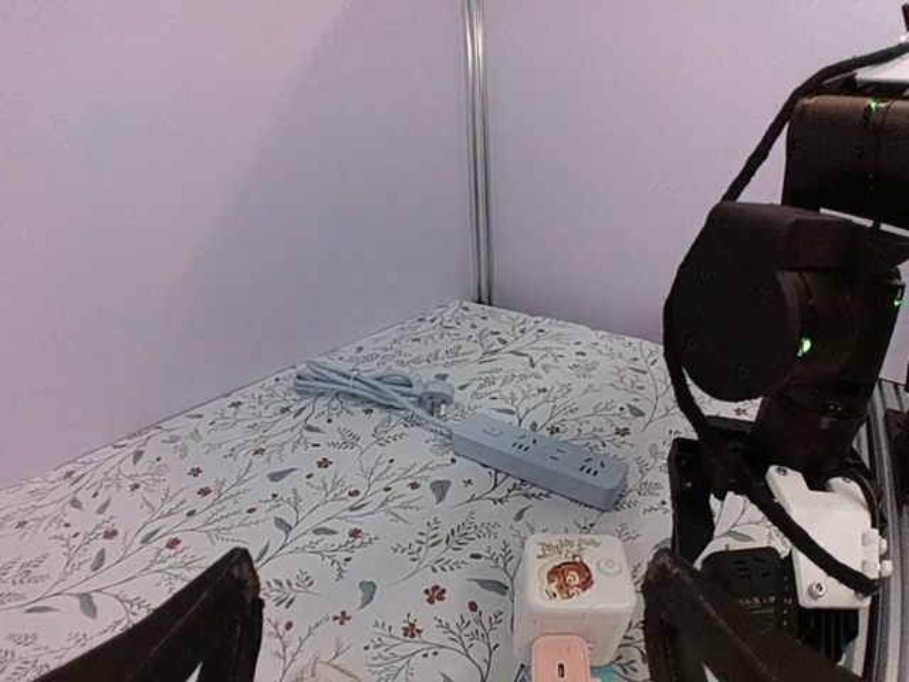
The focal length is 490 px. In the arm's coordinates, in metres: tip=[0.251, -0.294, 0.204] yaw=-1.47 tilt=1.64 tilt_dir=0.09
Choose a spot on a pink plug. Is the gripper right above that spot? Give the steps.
Pink plug: pixel (560, 659)
Where the gripper would land: below the picture
Gap right in the picture ≈ 0.048 m
Gap up in the picture ≈ 0.055 m
Picture right, in the arm's axes = (cos(yaw), sin(yaw)) = (cos(-1.47), sin(-1.47)) = (0.101, -0.995)
Picture up, in the arm's axes = (-sin(yaw), cos(yaw)) = (0.995, 0.101)
Move = gap right · picture right + gap up · picture up = 0.048 · (0.101, -0.995) + 0.055 · (0.995, 0.101) = (0.060, -0.042) m
New position = tip + move = (0.251, -0.294) + (0.060, -0.042) = (0.311, -0.336) m
Length of the move = √(0.060² + (-0.042)²) = 0.073 m
Lined up (within 0.02 m)? 0.073 ≥ 0.02, so no
